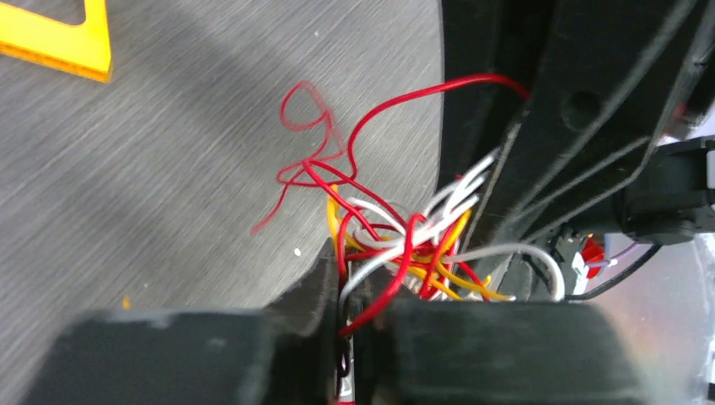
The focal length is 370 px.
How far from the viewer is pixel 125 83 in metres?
0.22

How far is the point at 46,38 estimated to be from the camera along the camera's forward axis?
0.19 meters

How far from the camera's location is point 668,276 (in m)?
0.57

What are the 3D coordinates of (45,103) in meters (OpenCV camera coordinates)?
(-0.171, -0.055, 0.197)

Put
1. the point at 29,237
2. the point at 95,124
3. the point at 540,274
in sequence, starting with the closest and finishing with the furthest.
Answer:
the point at 29,237 < the point at 95,124 < the point at 540,274

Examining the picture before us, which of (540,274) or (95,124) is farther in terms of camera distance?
(540,274)

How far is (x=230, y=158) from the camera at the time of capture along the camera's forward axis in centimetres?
24.6

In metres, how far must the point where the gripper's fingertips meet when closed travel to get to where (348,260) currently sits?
0.03

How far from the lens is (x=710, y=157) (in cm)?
31.0

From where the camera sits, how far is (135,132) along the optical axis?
218 mm

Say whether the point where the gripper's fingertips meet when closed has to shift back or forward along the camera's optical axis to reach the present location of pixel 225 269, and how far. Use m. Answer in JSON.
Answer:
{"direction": "forward", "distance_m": 0.087}

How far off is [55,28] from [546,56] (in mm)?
238

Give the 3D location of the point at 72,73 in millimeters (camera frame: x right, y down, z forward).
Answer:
(-162, -74, 205)

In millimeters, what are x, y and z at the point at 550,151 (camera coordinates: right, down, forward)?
(49, -13, 92)

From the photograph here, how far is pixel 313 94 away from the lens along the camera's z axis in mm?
284

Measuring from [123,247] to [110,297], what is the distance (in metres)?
0.03

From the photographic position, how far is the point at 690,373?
1.878ft

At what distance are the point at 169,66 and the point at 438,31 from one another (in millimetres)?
258

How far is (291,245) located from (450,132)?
6.87 inches

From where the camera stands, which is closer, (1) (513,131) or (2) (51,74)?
(1) (513,131)

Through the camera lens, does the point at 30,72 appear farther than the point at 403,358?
Yes

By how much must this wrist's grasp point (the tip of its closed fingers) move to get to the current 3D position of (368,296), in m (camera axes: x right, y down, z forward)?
(0.006, 0.004, -0.062)

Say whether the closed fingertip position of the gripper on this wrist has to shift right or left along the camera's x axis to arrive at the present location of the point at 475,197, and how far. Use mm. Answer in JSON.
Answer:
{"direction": "right", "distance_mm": 39}

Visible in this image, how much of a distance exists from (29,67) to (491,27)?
0.780 feet

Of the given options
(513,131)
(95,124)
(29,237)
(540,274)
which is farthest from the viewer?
(540,274)

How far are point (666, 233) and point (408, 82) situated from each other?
0.892 feet

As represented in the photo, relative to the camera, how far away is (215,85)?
0.807 feet
